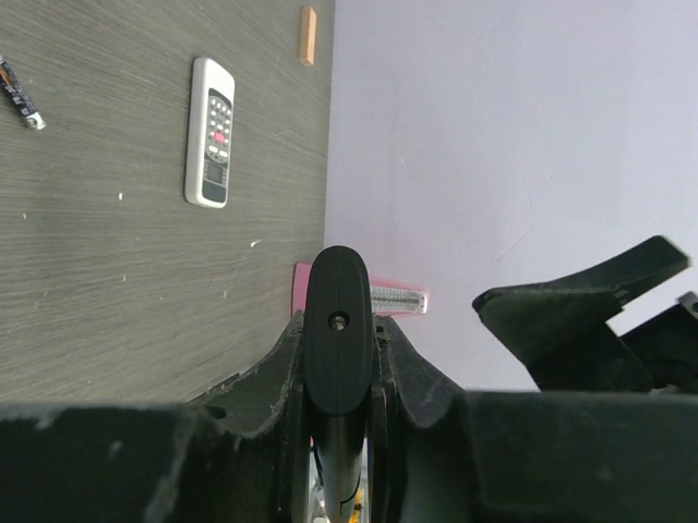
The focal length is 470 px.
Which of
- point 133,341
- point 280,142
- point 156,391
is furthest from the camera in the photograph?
point 280,142

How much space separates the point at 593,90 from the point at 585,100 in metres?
0.020

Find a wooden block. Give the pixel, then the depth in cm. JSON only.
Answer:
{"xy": [308, 35], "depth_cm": 67.2}

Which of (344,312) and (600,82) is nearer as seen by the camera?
(344,312)

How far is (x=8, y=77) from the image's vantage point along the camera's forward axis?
0.824ft

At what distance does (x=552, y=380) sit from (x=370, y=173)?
2.155ft

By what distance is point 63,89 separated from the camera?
0.295 metres

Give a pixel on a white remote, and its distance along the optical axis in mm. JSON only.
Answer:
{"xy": [208, 132], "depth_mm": 428}

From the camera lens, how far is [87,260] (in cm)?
32.3

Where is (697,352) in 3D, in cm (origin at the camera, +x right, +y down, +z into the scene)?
(17.6, 4.6, 23.2)

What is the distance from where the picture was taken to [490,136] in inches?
31.83

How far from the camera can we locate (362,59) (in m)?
0.852

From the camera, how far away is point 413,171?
84.3 cm

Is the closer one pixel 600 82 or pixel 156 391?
pixel 156 391

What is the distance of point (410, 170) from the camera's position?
2.768 feet

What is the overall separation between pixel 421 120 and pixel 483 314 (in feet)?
2.239

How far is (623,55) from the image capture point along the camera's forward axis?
750mm

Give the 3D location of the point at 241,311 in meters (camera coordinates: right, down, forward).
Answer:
(-0.125, 0.058, 0.552)

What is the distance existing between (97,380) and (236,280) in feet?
0.698
